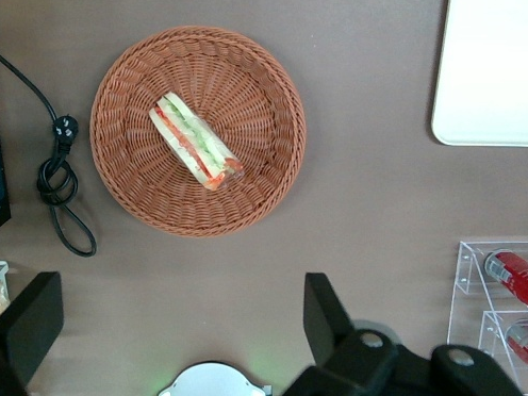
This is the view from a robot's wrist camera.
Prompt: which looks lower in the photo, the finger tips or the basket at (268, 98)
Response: the finger tips

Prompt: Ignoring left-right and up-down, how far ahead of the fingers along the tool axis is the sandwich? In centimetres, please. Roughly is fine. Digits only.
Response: 36

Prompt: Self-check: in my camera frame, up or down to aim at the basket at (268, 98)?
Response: up

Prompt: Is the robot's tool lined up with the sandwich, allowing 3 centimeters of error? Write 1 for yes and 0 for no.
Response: 1

